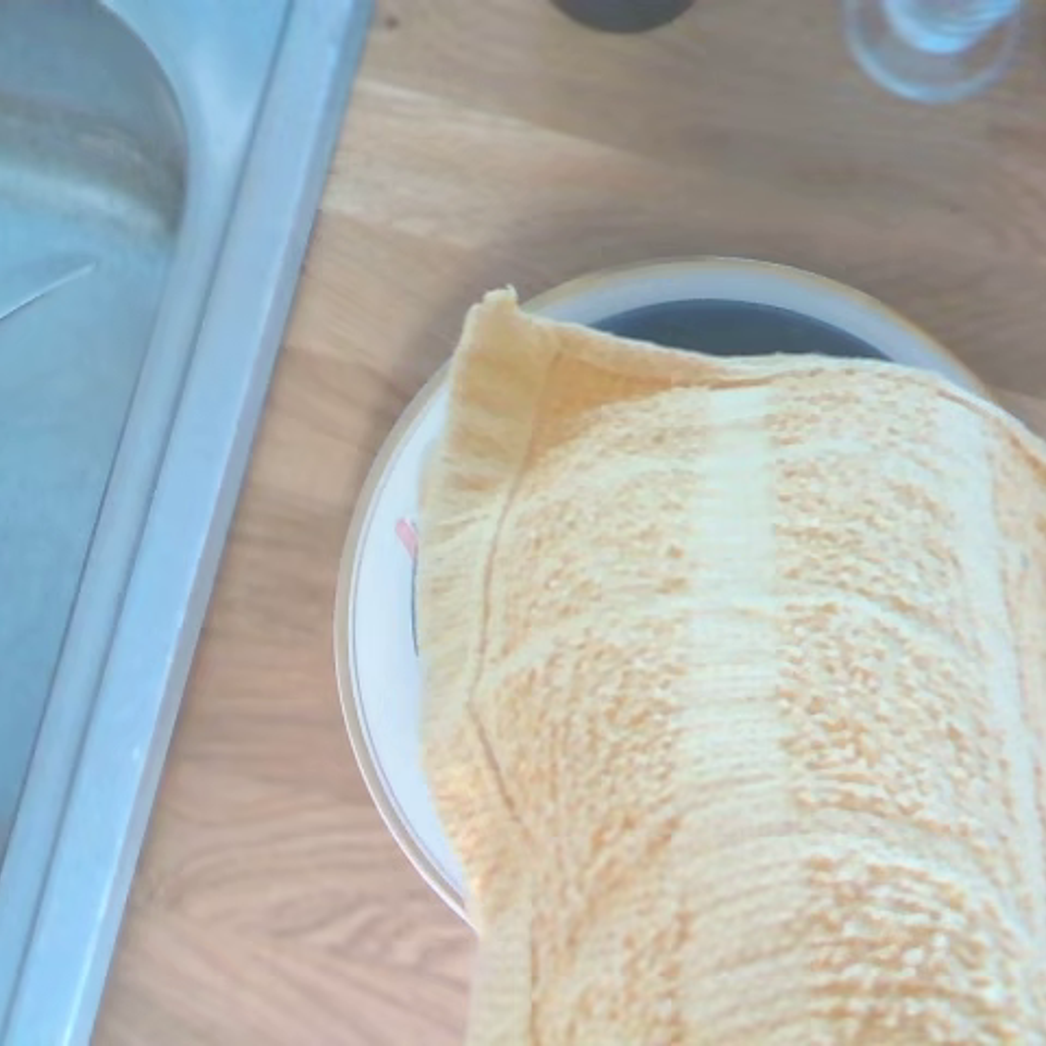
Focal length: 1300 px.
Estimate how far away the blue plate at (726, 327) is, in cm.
45.3
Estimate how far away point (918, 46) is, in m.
0.493
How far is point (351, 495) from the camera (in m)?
0.466
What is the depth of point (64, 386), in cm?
45.5
